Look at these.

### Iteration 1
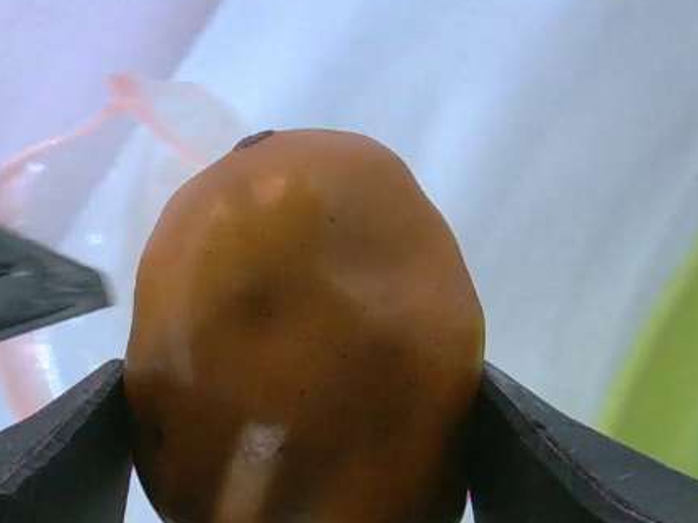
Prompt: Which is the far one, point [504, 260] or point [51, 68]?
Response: Probably point [51, 68].

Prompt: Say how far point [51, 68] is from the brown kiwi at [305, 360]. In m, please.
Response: approx 0.686 metres

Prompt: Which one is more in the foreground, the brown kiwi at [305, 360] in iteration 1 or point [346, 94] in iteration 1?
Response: The brown kiwi at [305, 360] in iteration 1 is in front.


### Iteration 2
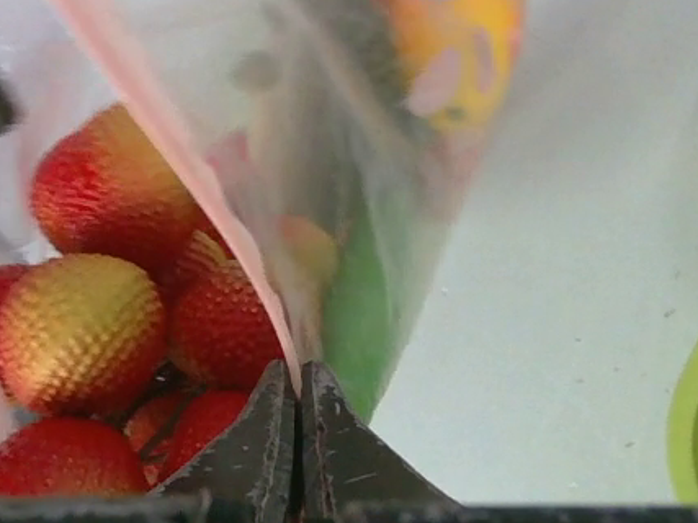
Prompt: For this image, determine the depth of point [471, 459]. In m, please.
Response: Around 0.359 metres.


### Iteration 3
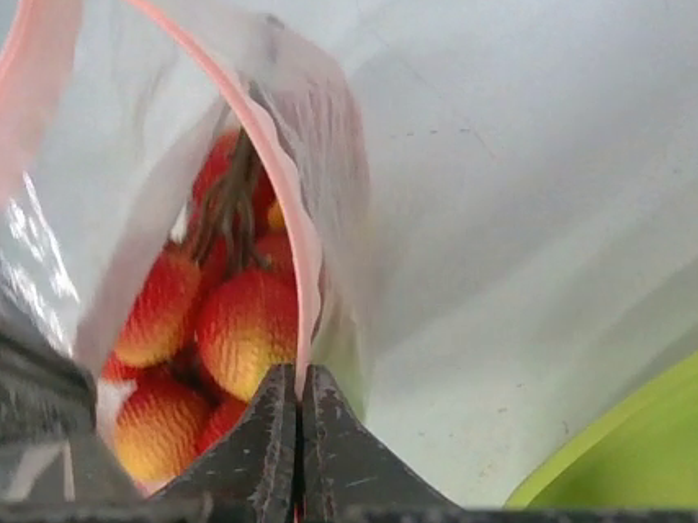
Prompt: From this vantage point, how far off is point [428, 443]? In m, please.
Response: Roughly 0.429 metres.

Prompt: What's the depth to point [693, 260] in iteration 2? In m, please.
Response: Maybe 0.321 metres.


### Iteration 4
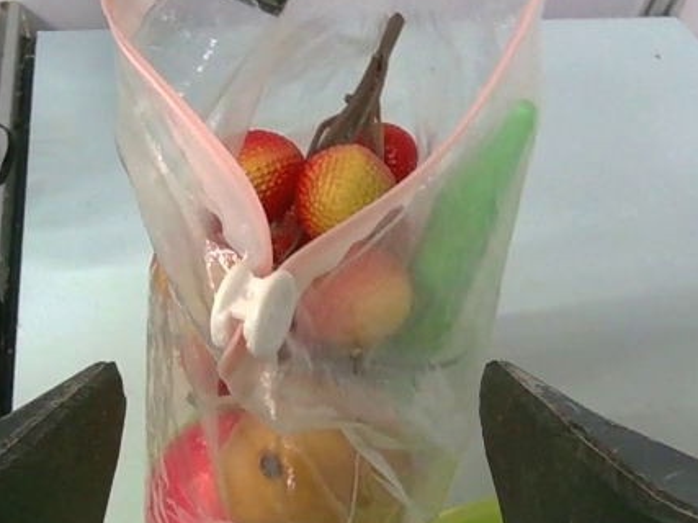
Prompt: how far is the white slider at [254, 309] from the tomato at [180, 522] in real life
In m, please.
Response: Somewhere around 0.163 metres.

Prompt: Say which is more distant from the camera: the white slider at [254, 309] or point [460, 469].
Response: Point [460, 469] is deeper.

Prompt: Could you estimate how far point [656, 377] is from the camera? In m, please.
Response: Maybe 0.488 metres.

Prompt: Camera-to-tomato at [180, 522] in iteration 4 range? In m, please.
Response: 0.247 metres from the camera.


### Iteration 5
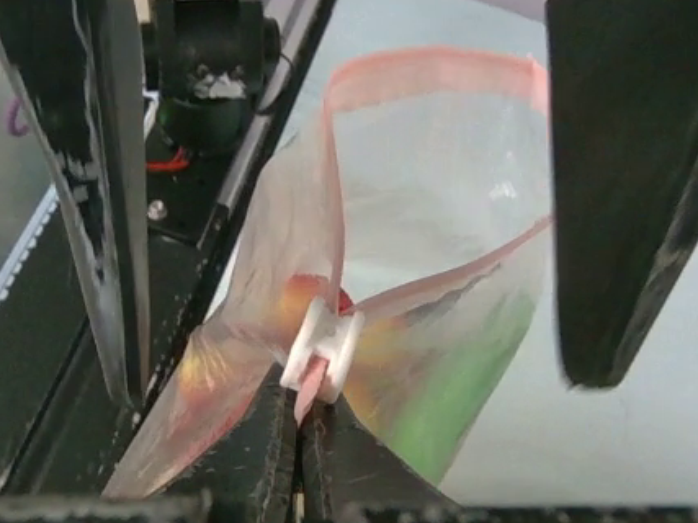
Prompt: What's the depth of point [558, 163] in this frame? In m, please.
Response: Depth: 0.135 metres.


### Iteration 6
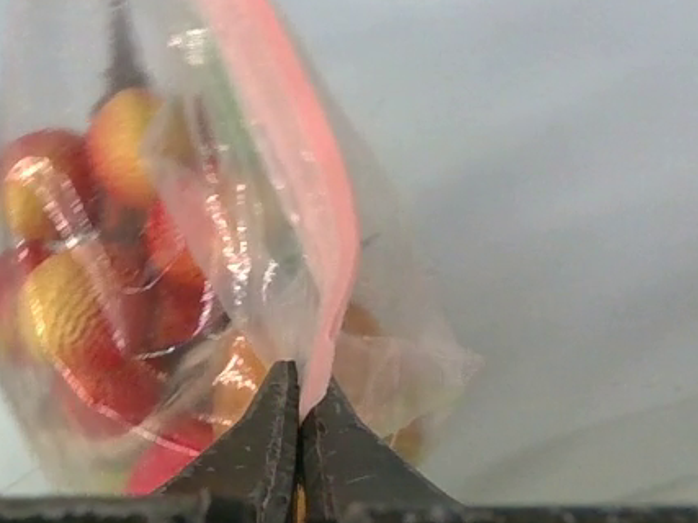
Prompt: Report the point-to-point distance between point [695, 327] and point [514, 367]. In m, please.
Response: roughly 0.101 metres

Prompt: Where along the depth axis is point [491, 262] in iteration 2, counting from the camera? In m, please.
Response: 0.370 metres from the camera.

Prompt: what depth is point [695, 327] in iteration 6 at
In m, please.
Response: Maybe 0.389 metres.

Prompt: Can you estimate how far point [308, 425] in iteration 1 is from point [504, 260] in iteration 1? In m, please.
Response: Somewhere around 0.385 metres.

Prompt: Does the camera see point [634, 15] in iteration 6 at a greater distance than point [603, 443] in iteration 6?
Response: Yes

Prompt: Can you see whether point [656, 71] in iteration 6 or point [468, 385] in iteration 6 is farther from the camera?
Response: Point [656, 71] in iteration 6 sits farther back.

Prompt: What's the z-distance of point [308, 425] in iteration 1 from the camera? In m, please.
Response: Looks like 0.109 metres.

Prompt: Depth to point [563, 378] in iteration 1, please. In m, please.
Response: 0.424 metres, roughly.

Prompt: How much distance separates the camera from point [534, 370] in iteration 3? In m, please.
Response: Depth: 0.429 metres.

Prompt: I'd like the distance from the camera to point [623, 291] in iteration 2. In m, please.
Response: Approximately 0.335 metres.

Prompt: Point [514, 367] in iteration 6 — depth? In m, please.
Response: About 0.379 metres from the camera.

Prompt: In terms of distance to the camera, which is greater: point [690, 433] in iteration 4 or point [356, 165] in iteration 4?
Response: Point [690, 433] in iteration 4 sits farther back.

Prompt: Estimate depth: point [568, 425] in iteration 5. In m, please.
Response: Point [568, 425] in iteration 5 sits about 0.501 metres away.

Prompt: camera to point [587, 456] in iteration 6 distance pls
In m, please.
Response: 0.354 metres.

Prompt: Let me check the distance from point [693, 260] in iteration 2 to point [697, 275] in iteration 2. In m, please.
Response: My estimate is 0.007 metres.

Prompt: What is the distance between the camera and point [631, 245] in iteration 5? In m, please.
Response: Its depth is about 0.111 metres.

